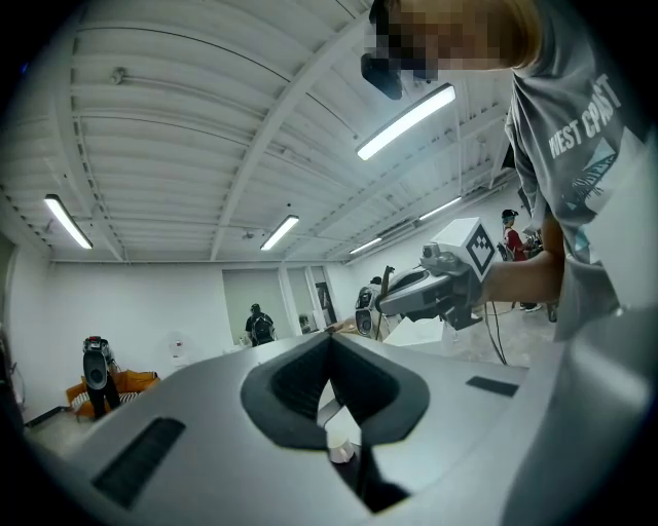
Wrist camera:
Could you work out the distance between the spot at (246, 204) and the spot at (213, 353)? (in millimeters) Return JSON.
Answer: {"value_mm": 2940}
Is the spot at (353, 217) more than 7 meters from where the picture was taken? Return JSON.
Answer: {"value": false}
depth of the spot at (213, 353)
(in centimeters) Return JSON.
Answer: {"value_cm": 241.4}
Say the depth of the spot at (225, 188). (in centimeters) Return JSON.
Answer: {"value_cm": 163.4}
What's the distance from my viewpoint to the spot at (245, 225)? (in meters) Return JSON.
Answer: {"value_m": 2.510}
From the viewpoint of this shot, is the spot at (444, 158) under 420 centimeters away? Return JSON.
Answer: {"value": true}
